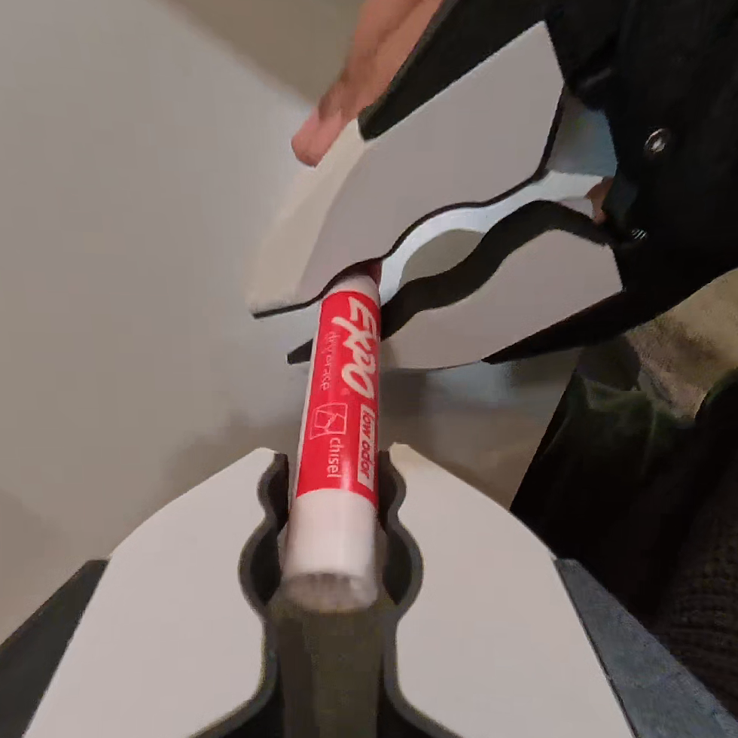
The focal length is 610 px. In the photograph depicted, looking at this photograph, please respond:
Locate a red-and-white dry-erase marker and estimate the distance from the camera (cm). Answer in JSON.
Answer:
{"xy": [340, 403], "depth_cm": 13.3}

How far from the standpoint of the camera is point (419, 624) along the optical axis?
7.8 centimetres

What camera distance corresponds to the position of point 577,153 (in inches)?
6.82

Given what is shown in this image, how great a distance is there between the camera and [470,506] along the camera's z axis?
10.5cm

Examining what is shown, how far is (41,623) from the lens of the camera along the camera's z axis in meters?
0.075

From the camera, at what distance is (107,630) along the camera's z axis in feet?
0.243

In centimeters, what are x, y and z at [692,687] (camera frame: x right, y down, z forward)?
(4.0, 3.9, 7.0)

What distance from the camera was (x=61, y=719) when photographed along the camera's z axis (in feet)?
0.200

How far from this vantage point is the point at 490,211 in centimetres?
28.9

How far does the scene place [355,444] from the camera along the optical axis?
0.407ft

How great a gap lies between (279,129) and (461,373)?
13.1 centimetres

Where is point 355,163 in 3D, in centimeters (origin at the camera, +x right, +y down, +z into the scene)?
(-0.4, -4.3, 15.0)
